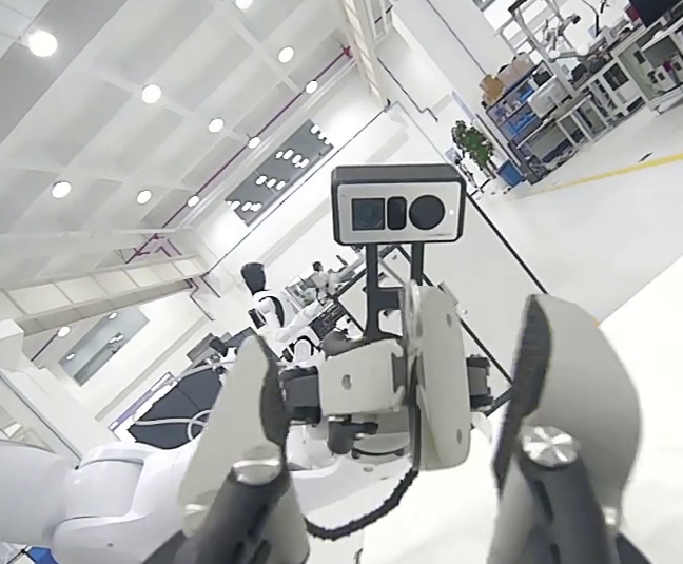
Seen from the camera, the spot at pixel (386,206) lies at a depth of 275 mm.
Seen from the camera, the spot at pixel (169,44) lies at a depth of 5371 mm.
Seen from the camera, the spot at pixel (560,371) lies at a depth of 99 mm.
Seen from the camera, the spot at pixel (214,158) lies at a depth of 6719 mm.
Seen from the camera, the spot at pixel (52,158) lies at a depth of 5419 mm.
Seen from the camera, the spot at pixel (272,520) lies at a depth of 92 mm.
